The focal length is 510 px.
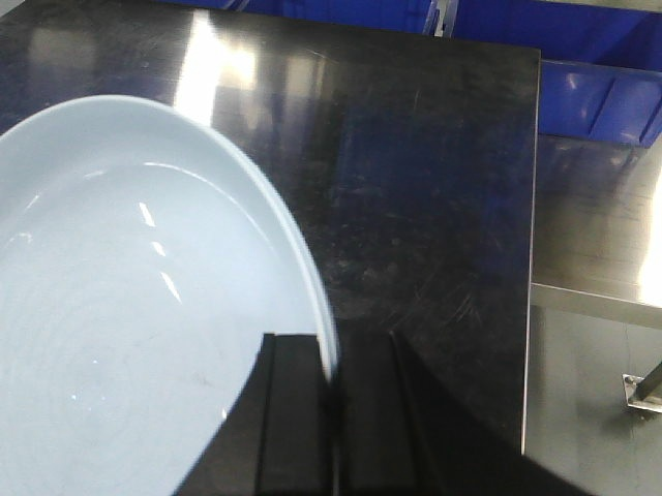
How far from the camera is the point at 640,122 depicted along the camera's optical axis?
102.7 centimetres

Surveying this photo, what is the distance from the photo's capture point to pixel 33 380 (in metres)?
0.186

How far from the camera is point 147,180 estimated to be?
184mm

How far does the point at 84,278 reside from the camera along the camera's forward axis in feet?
0.627

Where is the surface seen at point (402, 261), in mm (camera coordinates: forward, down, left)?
(347, 21, -49)

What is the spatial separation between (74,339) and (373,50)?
445 millimetres

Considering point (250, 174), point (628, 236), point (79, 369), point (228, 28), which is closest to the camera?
point (250, 174)

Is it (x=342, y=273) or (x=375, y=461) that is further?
(x=342, y=273)

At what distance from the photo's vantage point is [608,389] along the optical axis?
1114 mm

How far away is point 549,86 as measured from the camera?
102.3cm

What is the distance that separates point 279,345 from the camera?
0.106 metres

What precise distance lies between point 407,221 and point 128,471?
0.253m

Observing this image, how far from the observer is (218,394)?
0.158m

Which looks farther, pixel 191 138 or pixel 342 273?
pixel 342 273

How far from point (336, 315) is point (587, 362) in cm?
104.7

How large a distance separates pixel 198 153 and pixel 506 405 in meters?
0.211

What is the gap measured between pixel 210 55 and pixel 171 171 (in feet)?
1.303

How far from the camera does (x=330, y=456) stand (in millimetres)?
80

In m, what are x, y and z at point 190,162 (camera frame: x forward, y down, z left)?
(0.173, -0.023, 0.047)

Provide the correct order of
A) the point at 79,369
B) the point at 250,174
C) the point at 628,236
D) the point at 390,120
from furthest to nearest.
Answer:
the point at 628,236
the point at 390,120
the point at 79,369
the point at 250,174

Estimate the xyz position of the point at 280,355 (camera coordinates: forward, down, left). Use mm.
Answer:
(103, 25, 10)

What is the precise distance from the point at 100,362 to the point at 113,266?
0.112ft

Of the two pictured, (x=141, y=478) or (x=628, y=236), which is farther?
(x=628, y=236)
